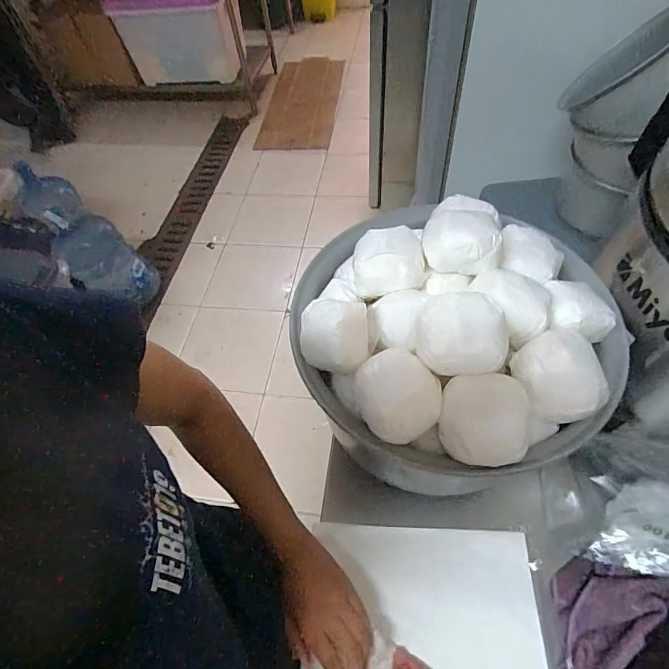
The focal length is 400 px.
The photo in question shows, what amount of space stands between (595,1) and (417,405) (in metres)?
0.687

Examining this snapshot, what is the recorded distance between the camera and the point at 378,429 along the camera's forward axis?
372mm

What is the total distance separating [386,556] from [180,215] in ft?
5.882

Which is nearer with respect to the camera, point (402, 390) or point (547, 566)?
point (402, 390)

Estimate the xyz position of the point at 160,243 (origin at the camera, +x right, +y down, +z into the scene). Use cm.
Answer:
(-78.8, -41.3, 182.0)

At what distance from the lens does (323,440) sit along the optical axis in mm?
1447

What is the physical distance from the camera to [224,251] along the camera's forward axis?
6.010 feet

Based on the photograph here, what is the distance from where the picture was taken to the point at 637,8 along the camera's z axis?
0.648 meters

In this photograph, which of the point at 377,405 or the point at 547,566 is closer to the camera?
the point at 377,405

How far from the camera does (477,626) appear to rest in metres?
0.484

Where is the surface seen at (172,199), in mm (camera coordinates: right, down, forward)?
(-763, -635, 1891)

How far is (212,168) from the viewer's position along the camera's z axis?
202.6 cm

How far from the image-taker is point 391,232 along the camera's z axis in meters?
0.443

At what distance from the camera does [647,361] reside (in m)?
0.506

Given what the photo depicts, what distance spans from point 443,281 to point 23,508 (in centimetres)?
45.5

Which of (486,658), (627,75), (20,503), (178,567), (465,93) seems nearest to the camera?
(178,567)

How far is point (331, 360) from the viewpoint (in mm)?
397

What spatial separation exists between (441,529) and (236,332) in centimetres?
124.9

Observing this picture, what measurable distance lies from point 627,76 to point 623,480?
606 millimetres

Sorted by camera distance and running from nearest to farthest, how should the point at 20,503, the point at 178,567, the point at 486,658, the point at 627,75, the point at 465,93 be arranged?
the point at 178,567, the point at 20,503, the point at 486,658, the point at 627,75, the point at 465,93

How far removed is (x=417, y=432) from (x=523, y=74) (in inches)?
29.80

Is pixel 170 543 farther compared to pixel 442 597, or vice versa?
pixel 442 597

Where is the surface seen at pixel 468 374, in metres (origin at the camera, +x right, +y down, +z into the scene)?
(0.122, 0.036, 0.365)
